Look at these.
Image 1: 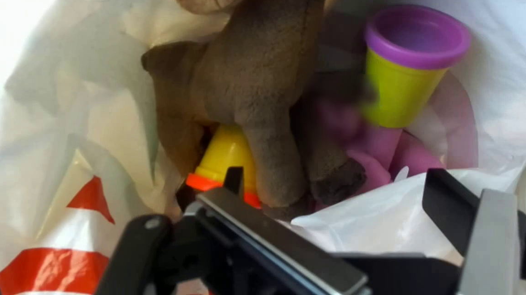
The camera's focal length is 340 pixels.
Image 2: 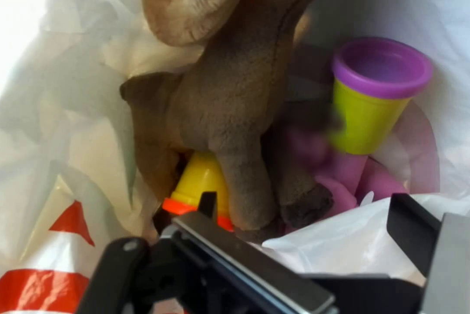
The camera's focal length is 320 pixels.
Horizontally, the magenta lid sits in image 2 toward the right.
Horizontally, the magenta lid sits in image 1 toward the right.
